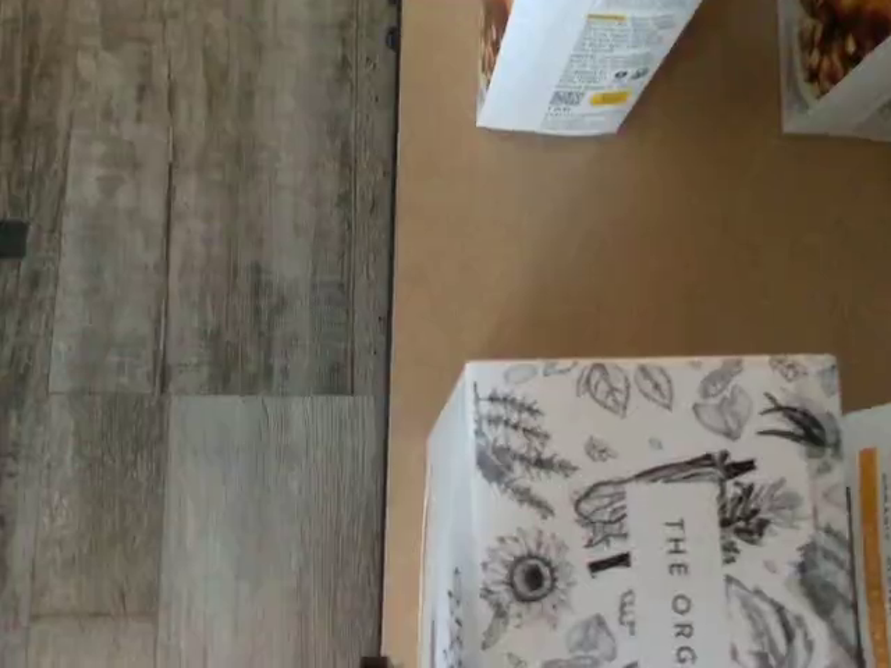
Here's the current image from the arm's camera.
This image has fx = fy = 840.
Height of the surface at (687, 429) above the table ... 18.5 cm
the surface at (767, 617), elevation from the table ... 18.8 cm
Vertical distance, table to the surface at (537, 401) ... 18.3 cm
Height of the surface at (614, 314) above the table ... 0.0 cm
